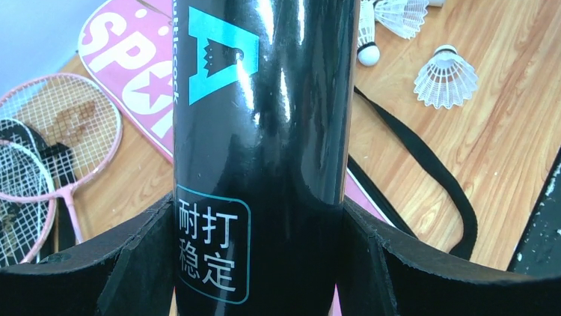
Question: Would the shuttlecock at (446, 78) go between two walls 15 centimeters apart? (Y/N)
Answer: Y

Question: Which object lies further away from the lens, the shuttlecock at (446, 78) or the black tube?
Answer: The shuttlecock

